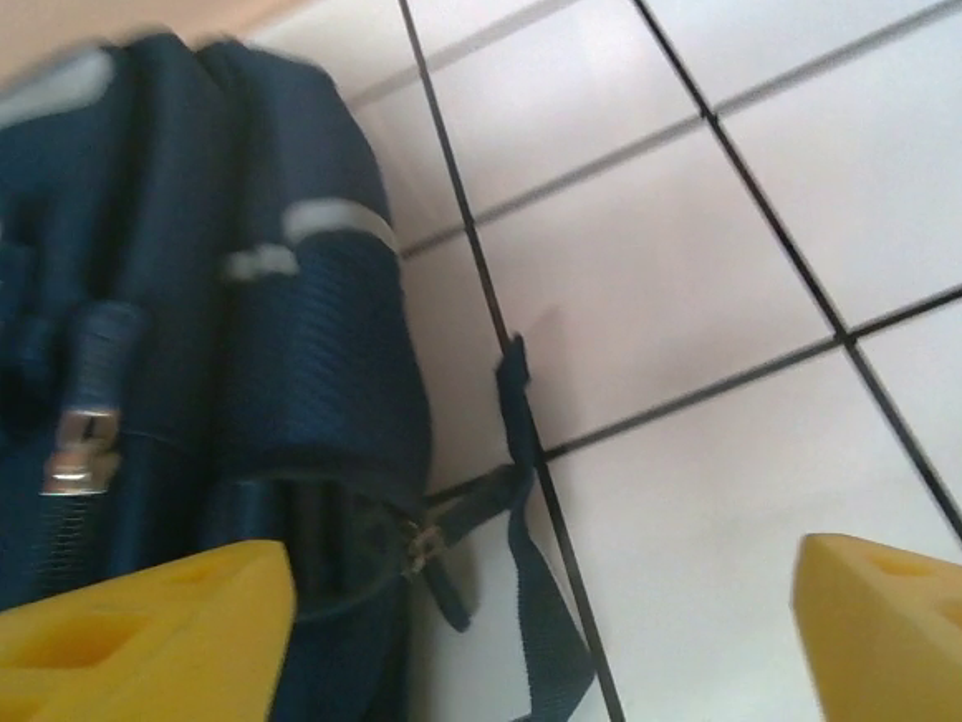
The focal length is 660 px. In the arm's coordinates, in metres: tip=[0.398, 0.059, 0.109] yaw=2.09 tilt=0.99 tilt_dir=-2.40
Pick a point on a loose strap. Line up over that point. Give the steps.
Loose strap: at (542, 590)
Where the gripper would land: (661, 623)
Gap right in the image: about -0.030 m
Gap up in the image: about 0.008 m
Image right, in the arm's axes = (cos(yaw), sin(yaw)) = (cos(2.09), sin(2.09)) = (-0.496, 0.868)
Image up, in the arm's axes = (-sin(yaw), cos(yaw)) = (-0.868, -0.496)
Move = gap right * image right + gap up * image up = -0.030 * (-0.496, 0.868) + 0.008 * (-0.868, -0.496) = (0.008, -0.030) m
Target = tip + move = (0.398, 0.059) + (0.008, -0.030) = (0.406, 0.029) m
Distance to move = sqrt(0.008^2 + (-0.030)^2) = 0.031 m
Already lined up (within 0.02 m)? 0.031 >= 0.02, so no
